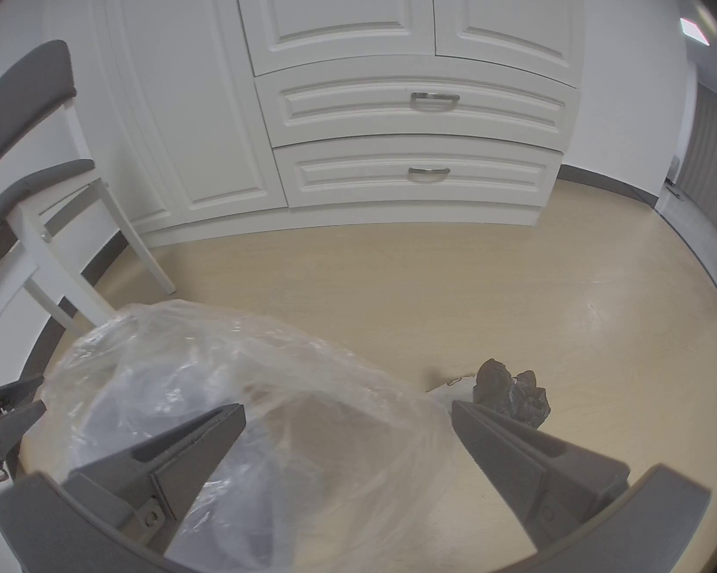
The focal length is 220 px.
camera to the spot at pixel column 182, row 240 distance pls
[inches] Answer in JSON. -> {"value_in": 28.8}
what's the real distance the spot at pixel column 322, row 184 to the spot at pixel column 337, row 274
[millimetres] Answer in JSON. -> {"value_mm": 259}
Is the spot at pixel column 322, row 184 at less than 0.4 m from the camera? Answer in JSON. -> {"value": false}
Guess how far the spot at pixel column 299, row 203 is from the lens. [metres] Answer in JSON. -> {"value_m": 0.633}
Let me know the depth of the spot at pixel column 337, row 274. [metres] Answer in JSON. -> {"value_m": 0.548}
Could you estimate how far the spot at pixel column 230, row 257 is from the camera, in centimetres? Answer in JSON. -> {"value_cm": 63.6}
